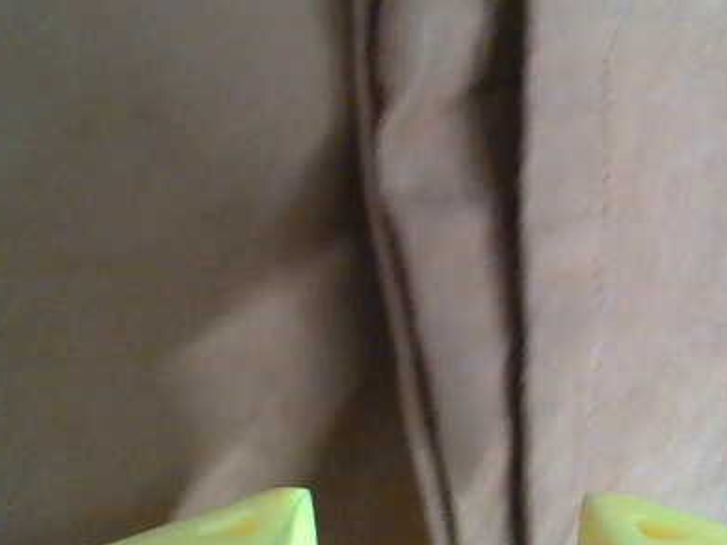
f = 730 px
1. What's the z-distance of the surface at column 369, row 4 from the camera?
9.9cm
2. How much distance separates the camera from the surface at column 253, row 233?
10.6cm
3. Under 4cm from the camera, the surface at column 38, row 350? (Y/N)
N
